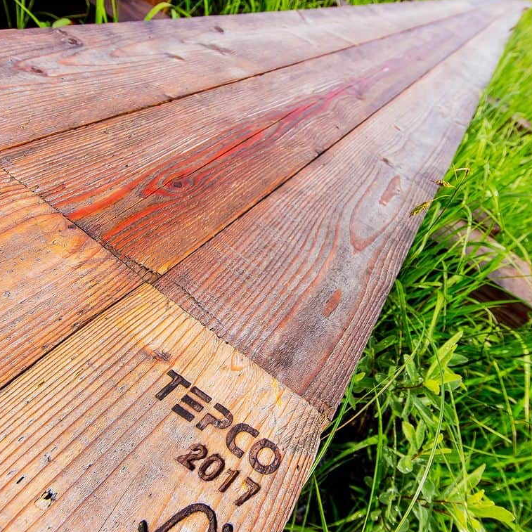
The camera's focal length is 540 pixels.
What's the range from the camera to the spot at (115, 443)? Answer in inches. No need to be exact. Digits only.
23

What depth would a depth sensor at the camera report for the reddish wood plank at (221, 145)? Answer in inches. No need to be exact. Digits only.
42

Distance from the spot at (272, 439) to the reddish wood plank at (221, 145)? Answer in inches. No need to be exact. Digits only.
23

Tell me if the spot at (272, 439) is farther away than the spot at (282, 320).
No

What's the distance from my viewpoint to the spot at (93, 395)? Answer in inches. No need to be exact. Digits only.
24

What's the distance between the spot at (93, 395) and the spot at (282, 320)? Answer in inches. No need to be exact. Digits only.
11

